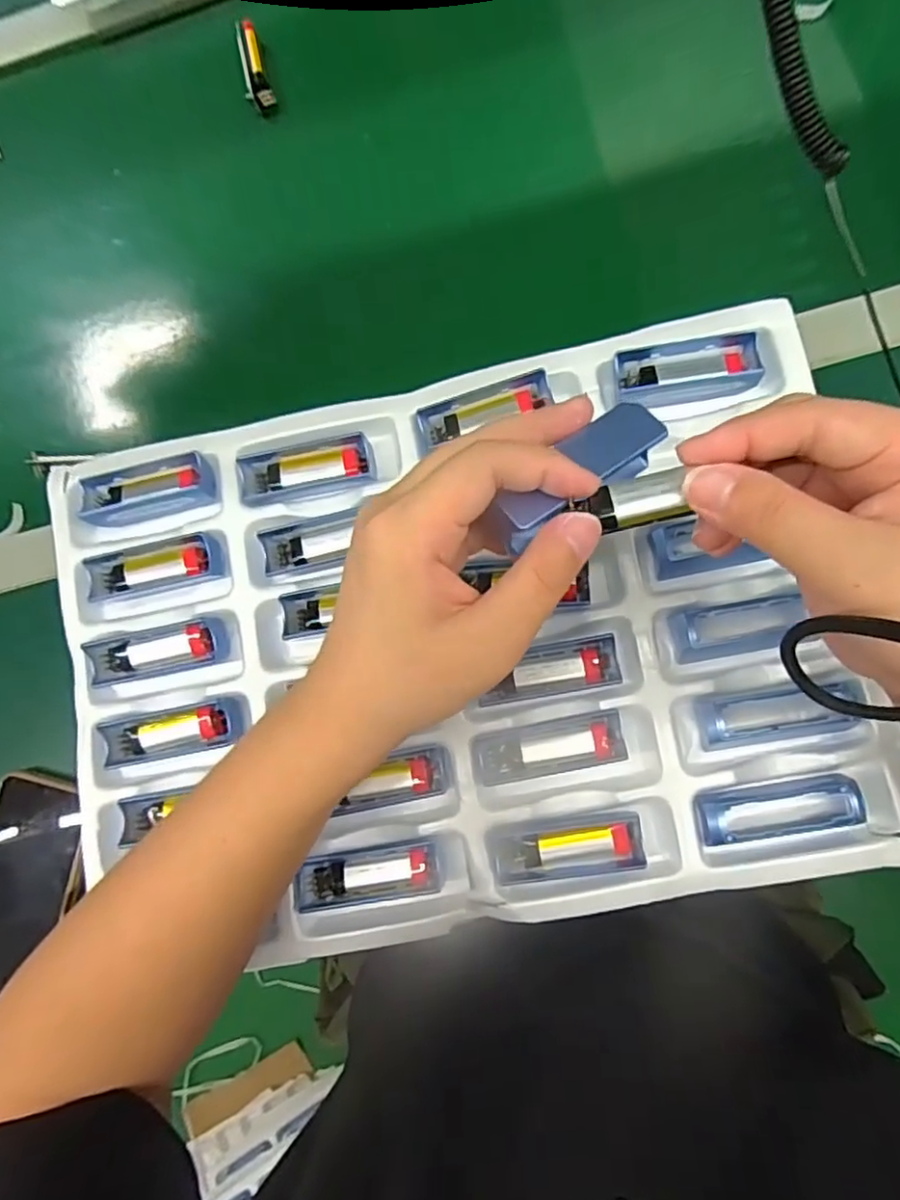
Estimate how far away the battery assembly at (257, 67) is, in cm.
50.1
